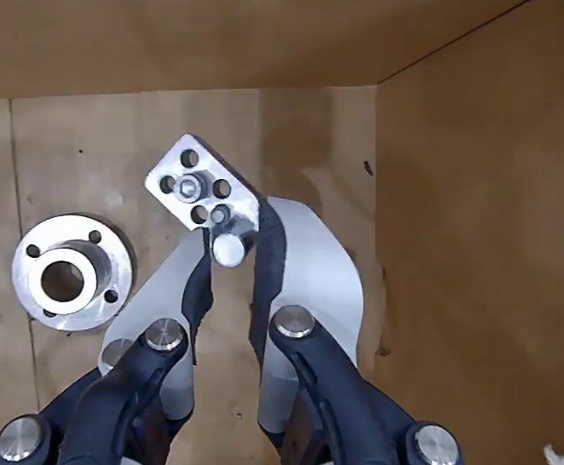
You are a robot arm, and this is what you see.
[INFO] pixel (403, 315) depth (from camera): 0.192 m
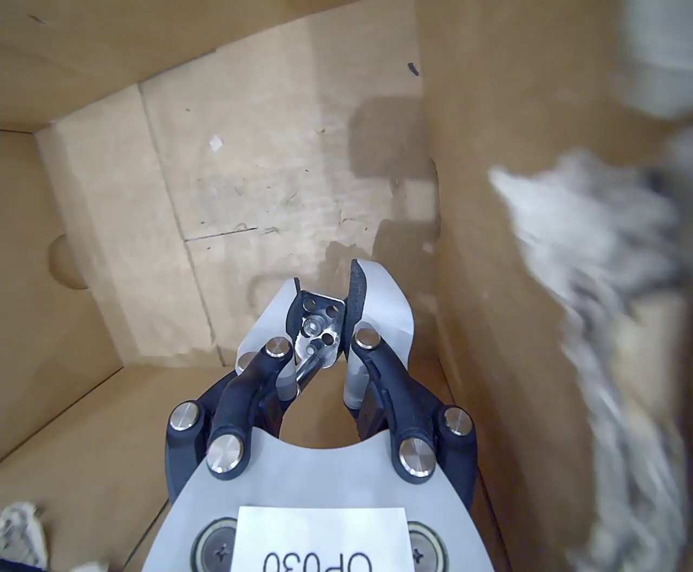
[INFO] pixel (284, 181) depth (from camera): 0.168 m
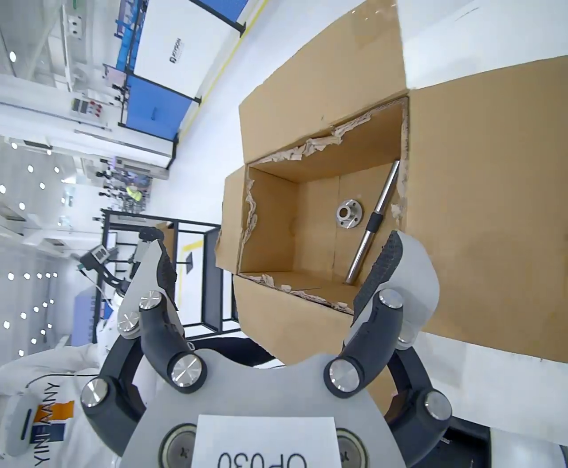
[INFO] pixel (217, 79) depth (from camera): 3.004 m
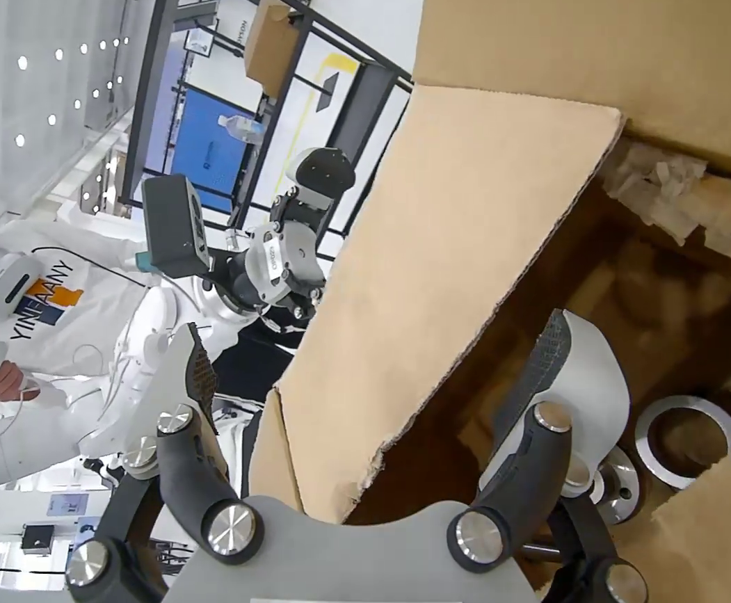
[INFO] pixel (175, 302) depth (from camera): 0.344 m
